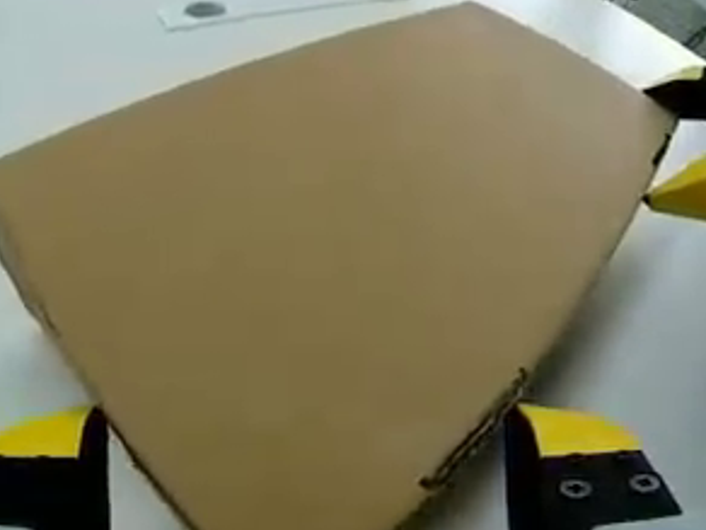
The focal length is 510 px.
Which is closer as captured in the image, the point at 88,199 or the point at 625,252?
the point at 88,199

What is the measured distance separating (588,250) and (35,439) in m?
0.155

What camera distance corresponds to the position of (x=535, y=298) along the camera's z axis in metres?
0.131

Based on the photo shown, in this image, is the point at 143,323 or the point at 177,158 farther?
the point at 177,158

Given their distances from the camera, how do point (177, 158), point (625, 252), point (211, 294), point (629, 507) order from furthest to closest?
point (625, 252), point (177, 158), point (211, 294), point (629, 507)

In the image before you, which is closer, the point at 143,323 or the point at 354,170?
the point at 143,323

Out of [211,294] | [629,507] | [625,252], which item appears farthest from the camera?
[625,252]

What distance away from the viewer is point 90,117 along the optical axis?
0.296 meters

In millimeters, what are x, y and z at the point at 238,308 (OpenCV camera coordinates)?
(-26, 10, 114)

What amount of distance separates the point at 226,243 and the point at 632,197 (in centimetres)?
14.4

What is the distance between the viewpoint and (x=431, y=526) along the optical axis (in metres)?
0.176

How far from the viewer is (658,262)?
0.962ft

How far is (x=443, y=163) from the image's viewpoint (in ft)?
0.525

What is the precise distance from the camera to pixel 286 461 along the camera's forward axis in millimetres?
94

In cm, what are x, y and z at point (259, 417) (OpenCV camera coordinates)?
(-1.8, 3.1, 9.9)

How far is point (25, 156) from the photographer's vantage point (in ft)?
0.438

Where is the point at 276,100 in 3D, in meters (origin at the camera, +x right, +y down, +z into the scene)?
(-0.026, -0.056, 0.166)

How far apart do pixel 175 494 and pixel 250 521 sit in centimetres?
1.5

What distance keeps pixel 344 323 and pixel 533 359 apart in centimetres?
4.7

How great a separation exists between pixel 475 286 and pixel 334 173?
0.053 meters

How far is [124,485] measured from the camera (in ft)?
0.540

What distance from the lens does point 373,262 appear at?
129 mm

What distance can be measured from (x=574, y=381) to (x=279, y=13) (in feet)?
1.320
